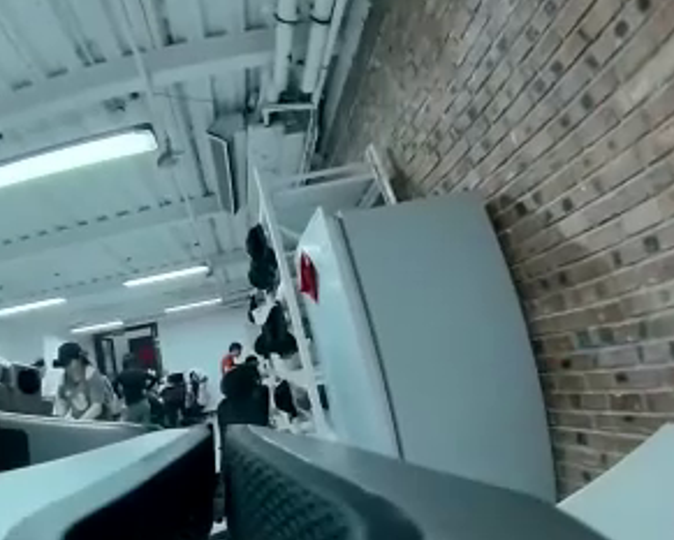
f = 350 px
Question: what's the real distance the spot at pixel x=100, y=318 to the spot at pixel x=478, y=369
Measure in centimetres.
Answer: They're about 456.1 centimetres apart.

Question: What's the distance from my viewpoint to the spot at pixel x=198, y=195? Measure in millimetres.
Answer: About 3520 millimetres.

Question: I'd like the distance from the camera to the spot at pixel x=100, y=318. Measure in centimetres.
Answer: Its depth is about 391.0 centimetres.

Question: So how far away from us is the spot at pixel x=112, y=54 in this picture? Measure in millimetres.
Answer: Estimated at 1537 millimetres.

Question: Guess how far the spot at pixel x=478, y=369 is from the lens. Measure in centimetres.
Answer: Roughly 107.3 centimetres.

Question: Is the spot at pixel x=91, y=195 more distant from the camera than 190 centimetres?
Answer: yes

